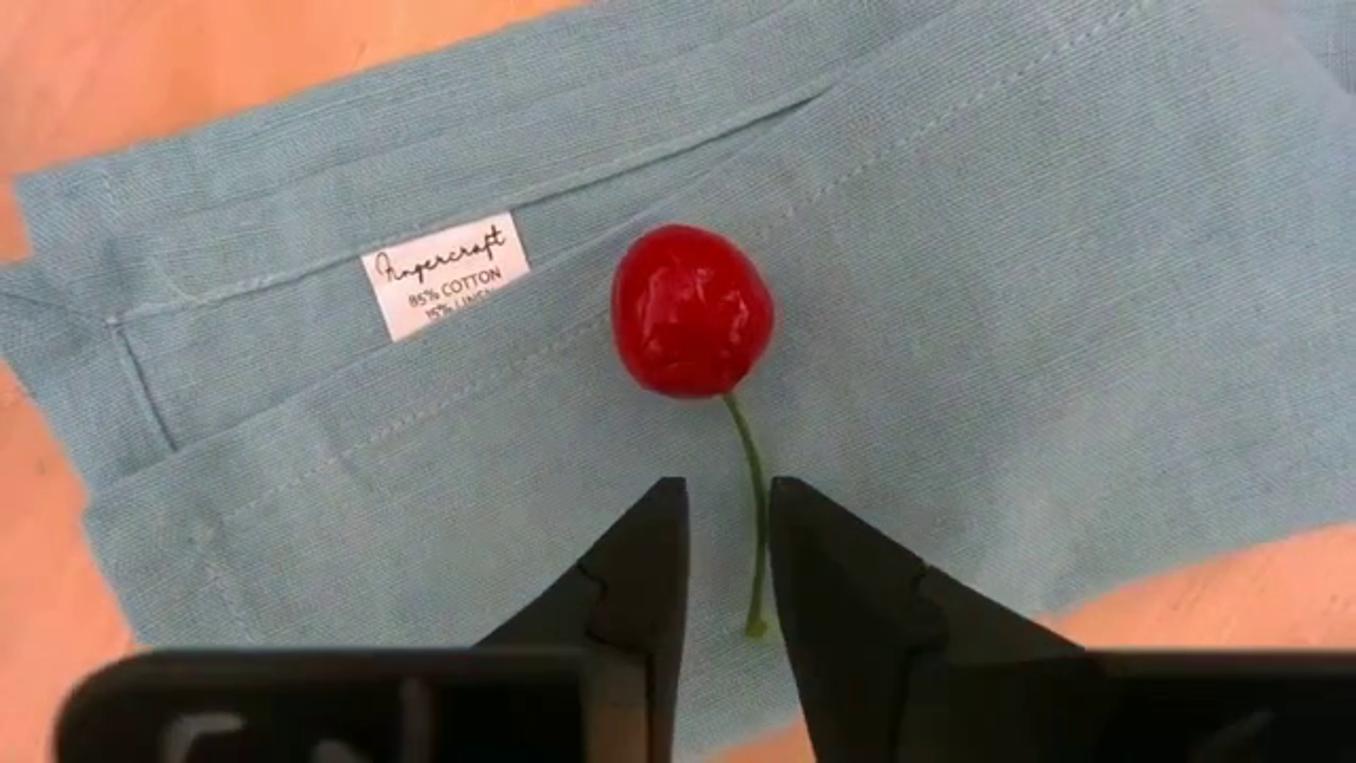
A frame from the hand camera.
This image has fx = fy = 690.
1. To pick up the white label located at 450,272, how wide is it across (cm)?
1.2 cm.
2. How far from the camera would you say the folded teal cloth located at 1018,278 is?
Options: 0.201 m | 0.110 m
0.110 m
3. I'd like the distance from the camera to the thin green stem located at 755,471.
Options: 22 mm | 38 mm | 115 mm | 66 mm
115 mm
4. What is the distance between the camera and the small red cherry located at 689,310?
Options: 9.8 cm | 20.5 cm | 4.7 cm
9.8 cm
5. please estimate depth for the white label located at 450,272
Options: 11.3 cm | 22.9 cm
11.3 cm
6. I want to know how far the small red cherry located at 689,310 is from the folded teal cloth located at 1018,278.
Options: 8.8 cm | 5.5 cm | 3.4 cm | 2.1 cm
5.5 cm
